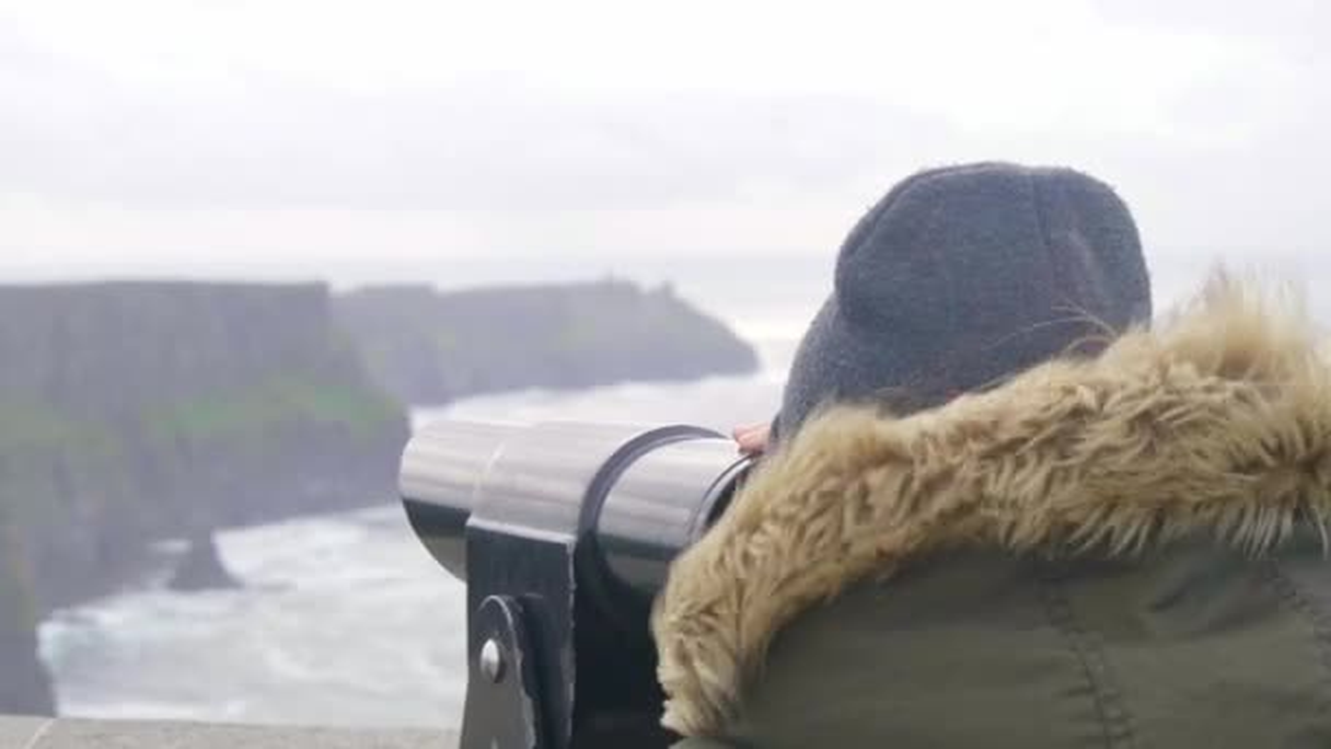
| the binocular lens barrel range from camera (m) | 2.36 |
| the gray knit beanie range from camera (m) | 2.03 |
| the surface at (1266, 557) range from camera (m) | 1.90 |
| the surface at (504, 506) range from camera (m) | 2.43 |
